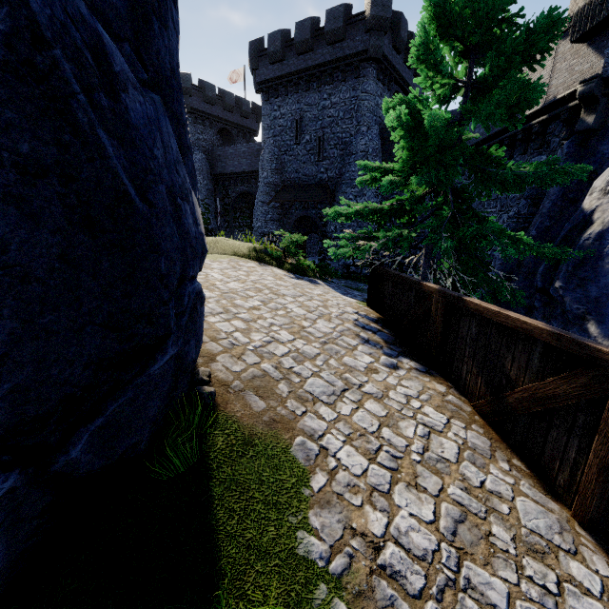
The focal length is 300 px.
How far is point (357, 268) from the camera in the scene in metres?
22.2

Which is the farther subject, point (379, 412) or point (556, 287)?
point (556, 287)

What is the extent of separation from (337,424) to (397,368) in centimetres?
203

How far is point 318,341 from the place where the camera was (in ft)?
19.4

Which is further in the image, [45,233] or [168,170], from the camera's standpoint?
[168,170]

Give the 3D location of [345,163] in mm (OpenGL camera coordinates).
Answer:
(2997, 10231, -22047)

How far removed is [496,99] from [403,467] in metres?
6.99

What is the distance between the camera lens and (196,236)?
9.21ft

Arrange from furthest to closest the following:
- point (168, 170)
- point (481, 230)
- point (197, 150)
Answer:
point (197, 150)
point (481, 230)
point (168, 170)

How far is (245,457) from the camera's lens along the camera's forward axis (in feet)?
10.8

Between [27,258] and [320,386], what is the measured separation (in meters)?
3.96

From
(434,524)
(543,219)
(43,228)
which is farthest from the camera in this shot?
(543,219)

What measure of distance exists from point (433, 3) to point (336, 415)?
9.04 meters

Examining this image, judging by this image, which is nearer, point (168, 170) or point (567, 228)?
point (168, 170)

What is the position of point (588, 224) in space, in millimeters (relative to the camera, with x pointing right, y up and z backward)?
(7156, 2026, -7672)

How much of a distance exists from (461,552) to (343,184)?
22374mm

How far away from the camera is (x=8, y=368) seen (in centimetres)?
132

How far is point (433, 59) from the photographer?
22.9 ft

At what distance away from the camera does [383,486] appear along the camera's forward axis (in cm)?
334

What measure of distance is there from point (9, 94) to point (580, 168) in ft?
29.8

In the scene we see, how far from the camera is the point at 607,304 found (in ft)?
22.3

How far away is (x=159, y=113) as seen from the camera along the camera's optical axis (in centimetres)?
215

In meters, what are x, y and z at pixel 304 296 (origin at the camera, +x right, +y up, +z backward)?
(-0.01, 0.22, -8.23)
